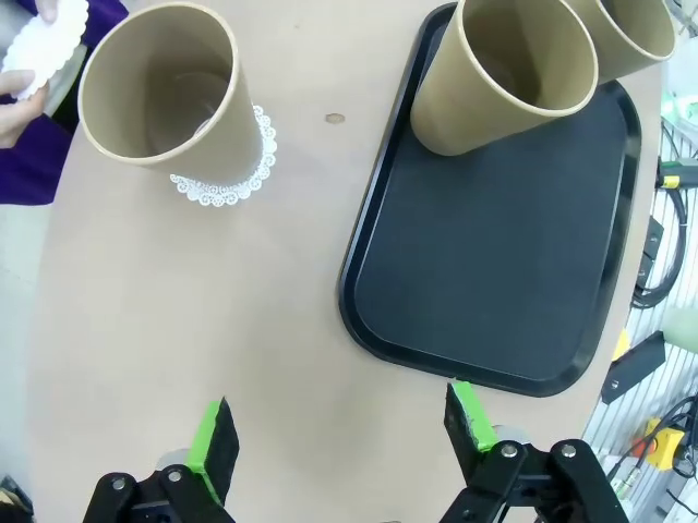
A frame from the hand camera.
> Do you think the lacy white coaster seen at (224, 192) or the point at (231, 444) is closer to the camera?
The point at (231, 444) is in front.
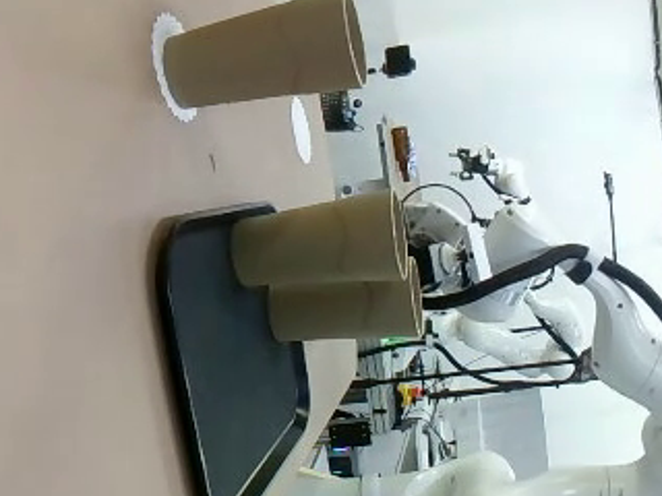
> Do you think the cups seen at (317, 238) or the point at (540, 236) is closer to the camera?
The cups seen at (317, 238) is in front.
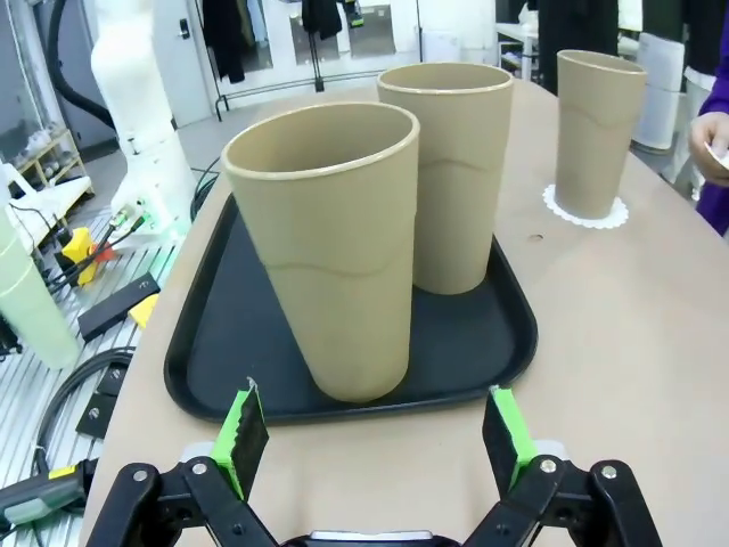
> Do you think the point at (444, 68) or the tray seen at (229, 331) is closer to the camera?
The point at (444, 68) is in front.
